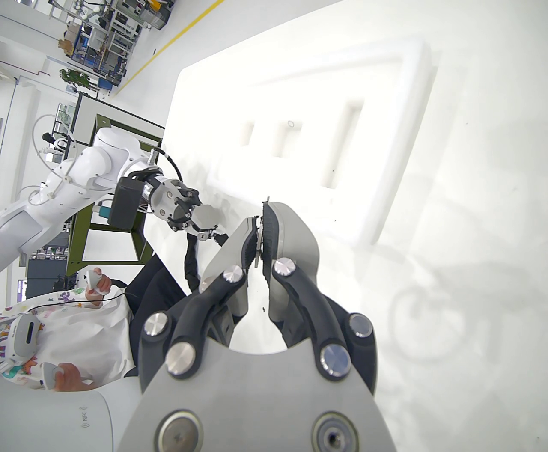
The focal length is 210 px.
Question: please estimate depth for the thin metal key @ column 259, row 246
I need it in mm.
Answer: 123 millimetres

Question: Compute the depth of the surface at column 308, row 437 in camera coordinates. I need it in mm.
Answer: 44 millimetres

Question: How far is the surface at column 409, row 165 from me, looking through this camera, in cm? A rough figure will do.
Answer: 20 centimetres

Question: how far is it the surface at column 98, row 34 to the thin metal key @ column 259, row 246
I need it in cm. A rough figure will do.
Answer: 612 centimetres

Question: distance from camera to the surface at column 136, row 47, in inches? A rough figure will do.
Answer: 162 inches

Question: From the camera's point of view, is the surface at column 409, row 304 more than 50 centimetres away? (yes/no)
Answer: no

